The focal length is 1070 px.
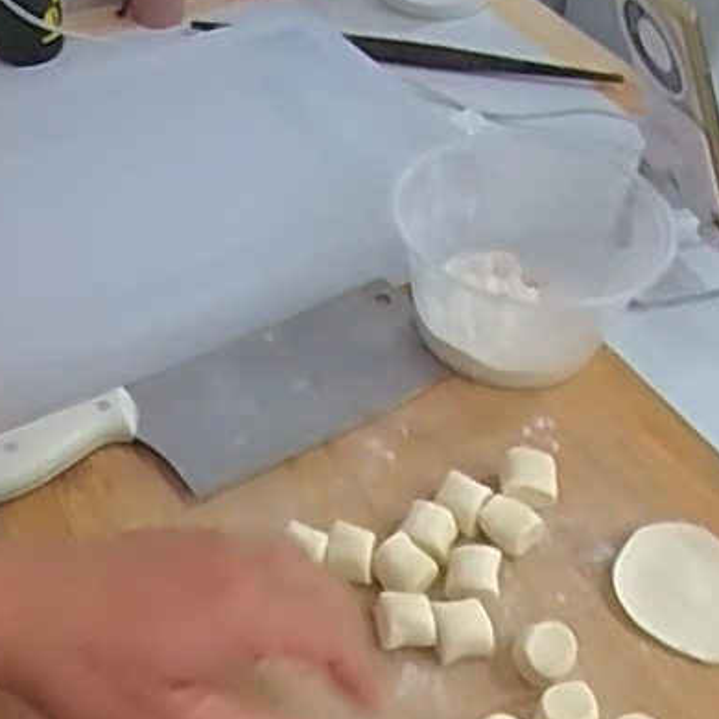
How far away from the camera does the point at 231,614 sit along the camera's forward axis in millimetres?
349

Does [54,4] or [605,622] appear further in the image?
[54,4]

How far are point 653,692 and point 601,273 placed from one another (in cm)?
22.2

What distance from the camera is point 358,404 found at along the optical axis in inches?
21.81

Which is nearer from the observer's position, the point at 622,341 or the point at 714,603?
the point at 714,603

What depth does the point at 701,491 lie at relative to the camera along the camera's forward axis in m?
0.541

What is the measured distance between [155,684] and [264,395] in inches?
8.73

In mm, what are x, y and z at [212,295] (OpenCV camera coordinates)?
(-123, -53, 889)

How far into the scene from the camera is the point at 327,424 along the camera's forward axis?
21.39 inches

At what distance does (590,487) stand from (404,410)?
0.097 metres

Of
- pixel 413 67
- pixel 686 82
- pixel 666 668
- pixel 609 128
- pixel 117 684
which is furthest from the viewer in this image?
pixel 413 67

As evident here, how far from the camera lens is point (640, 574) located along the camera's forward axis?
498 millimetres

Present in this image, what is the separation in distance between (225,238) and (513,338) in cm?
37.4

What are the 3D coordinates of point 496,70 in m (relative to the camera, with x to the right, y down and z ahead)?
(0.109, -0.231, 0.853)

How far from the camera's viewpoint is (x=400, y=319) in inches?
23.74

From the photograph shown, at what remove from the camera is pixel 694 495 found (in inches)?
21.24

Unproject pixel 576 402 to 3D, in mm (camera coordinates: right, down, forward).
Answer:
(111, 22, 572)

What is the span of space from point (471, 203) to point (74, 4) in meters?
0.430

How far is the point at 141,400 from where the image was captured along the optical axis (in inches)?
21.57

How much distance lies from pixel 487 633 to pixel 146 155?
49.5 centimetres

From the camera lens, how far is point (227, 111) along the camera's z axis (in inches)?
31.36

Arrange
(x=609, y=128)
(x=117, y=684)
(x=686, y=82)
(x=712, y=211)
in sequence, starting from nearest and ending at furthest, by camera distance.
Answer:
1. (x=117, y=684)
2. (x=686, y=82)
3. (x=712, y=211)
4. (x=609, y=128)
